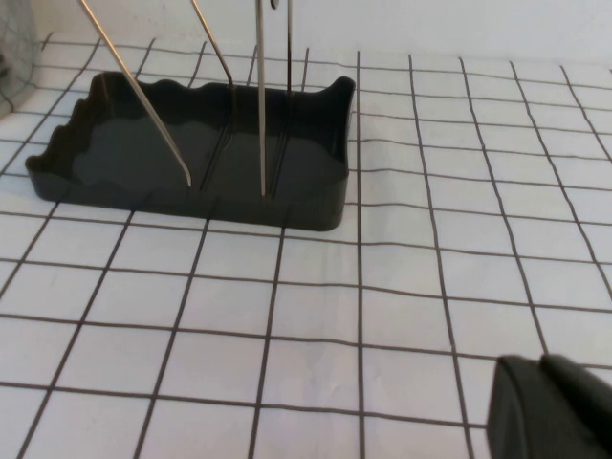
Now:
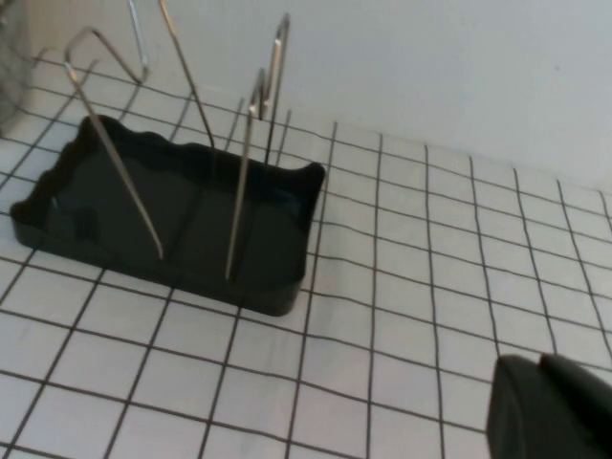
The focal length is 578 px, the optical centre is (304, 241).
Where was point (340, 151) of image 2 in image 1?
[368, 76]
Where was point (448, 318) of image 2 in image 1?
[519, 208]
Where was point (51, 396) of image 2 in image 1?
[89, 334]
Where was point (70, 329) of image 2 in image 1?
[103, 270]
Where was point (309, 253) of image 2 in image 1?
[350, 169]
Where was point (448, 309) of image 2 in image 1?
[517, 200]
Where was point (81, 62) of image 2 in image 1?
[90, 38]
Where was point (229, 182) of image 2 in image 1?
[253, 117]
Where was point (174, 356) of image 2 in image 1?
[219, 280]
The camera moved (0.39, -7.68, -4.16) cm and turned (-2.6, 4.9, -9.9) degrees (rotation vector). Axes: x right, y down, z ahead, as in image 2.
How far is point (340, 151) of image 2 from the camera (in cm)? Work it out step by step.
Same point in image 1: (368, 76)
Lens distortion: small
Without the rotation = (368, 76) rotated by (2.6, -4.9, 9.9) degrees = (349, 58)
Disparity in y = 58 − 151 = -93 px
Pixels from centre = 58 − 241 = -183 px
Depth = (focal length × move down − pixels from centre × move ahead) ÷ disparity = (578 × (-7.68) − (-183) × (-4.16)) ÷ (-93) = (-4439.04 − 761.28) ÷ (-93) = -5200.32 ÷ (-93) = 55.9 cm
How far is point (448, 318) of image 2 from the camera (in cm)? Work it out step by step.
Same point in image 1: (519, 208)
Lens distortion: small
Without the rotation = (519, 208) rotated by (2.6, -4.9, 9.9) degrees = (470, 215)
Disparity in y = 215 − 318 = -103 px
Pixels from centre = 215 − 241 = -26 px
Depth = (focal length × move down − pixels from centre × move ahead) ÷ disparity = (578 × (-7.68) − (-26) × (-4.16)) ÷ (-103) = (-4439.04 − 108.16) ÷ (-103) = -4547.2 ÷ (-103) = 44.1 cm
